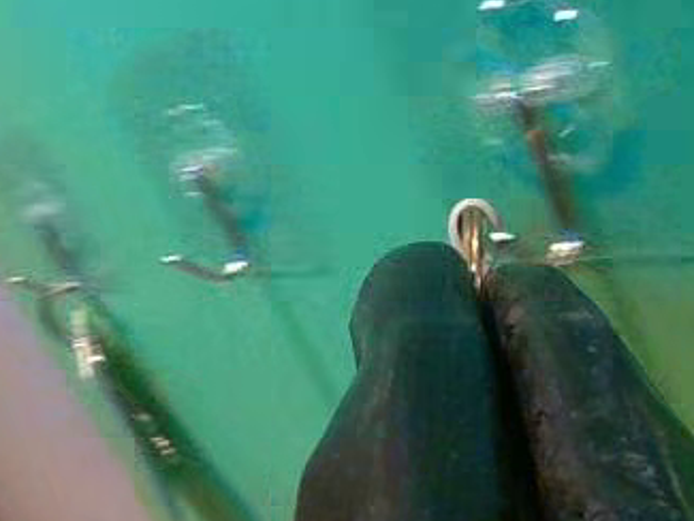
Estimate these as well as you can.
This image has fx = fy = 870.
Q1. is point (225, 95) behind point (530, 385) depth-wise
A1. Yes.

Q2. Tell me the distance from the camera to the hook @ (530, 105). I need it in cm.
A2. 10.9

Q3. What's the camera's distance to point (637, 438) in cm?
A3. 6.4

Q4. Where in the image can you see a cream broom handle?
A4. Not in this picture.

